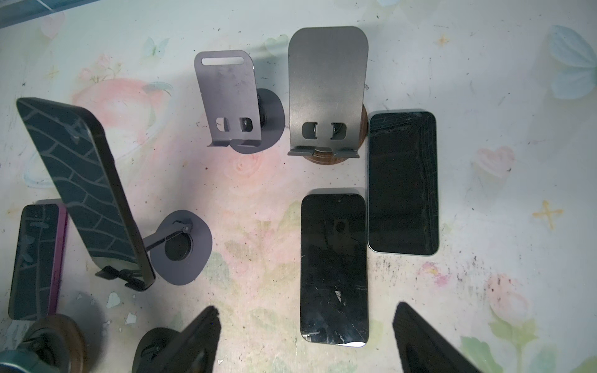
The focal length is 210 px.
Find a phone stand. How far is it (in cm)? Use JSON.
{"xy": [328, 52], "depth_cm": 18.0}
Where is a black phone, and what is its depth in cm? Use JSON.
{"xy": [334, 310], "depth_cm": 22.3}
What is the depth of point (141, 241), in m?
0.176
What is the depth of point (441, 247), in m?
0.222
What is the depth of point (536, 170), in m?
0.219
